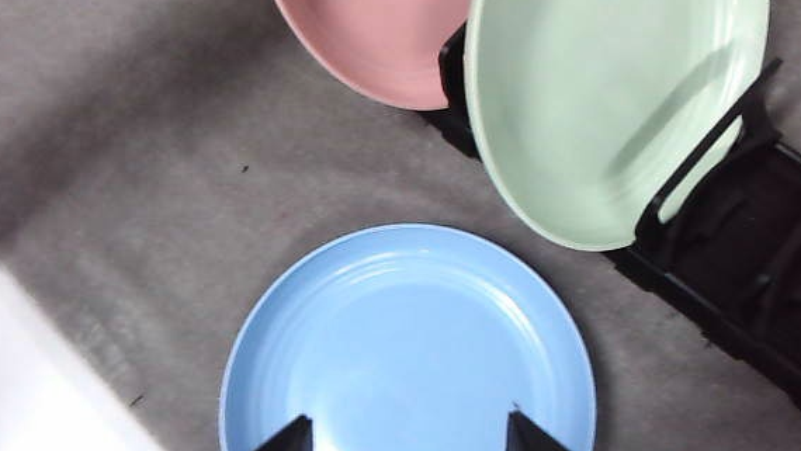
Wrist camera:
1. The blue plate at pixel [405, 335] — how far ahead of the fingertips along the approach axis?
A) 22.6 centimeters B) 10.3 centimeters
A
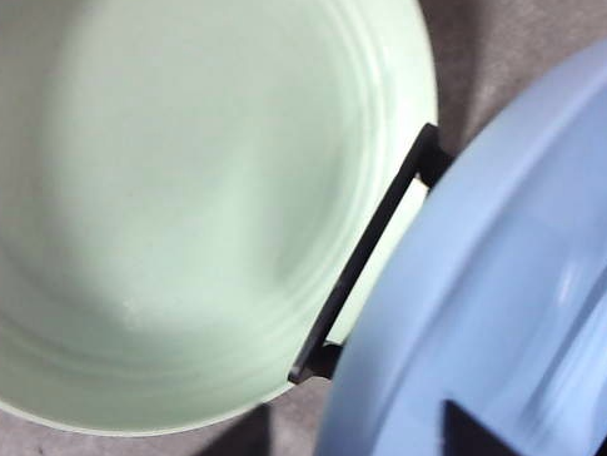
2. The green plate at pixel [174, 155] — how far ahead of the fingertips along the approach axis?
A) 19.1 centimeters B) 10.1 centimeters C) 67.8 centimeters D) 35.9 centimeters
B
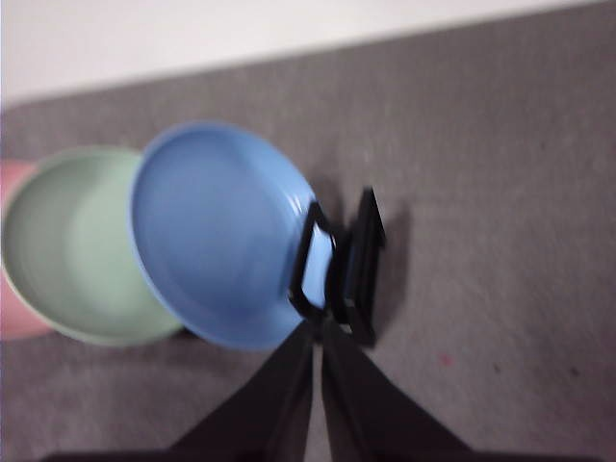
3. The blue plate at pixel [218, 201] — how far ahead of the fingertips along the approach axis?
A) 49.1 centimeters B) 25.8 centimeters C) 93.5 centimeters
B
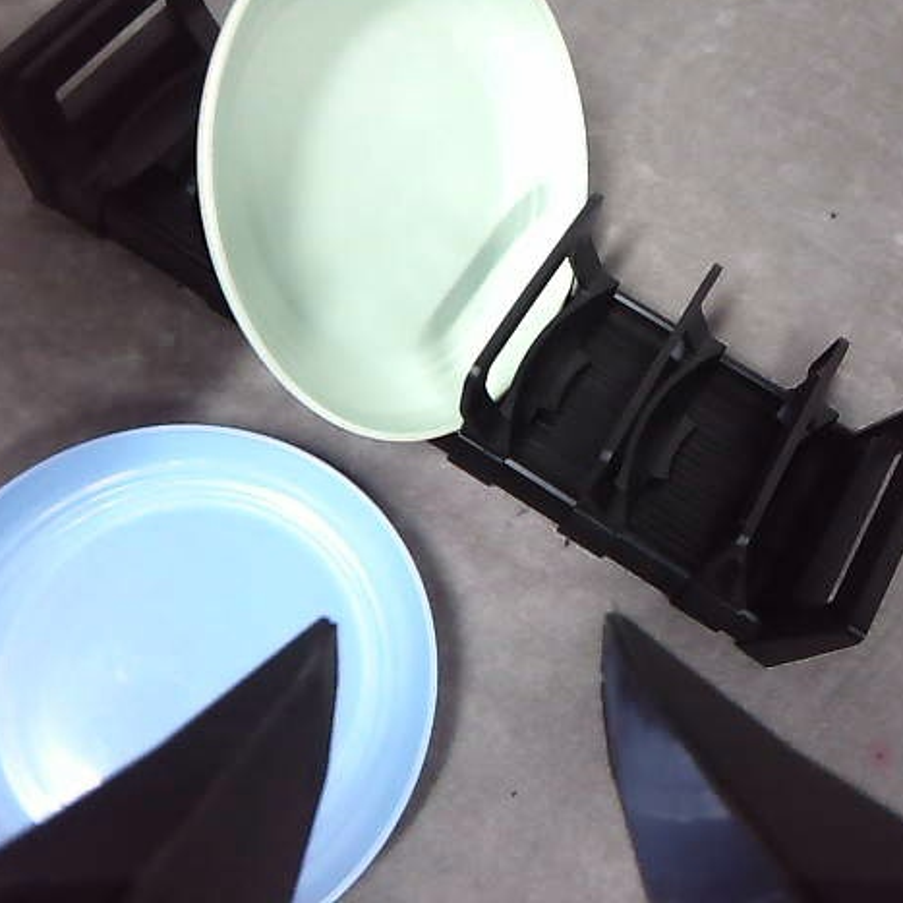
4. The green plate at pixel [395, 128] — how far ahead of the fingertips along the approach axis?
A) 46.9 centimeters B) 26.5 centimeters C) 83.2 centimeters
B
